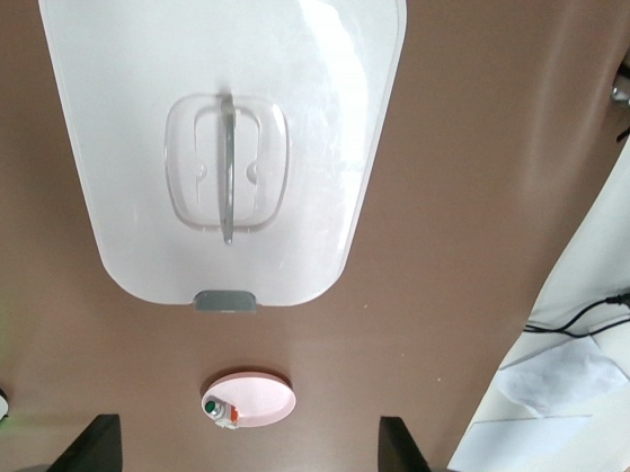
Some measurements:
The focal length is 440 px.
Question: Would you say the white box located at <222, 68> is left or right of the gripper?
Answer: Relative to the end effector, the white box located at <222, 68> falls on the left.

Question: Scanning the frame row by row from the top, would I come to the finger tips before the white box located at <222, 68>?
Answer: No.

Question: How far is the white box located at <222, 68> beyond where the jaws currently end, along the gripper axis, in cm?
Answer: Along the tool axis, the white box located at <222, 68> sits beyond the tool tip by 15.0 centimeters.

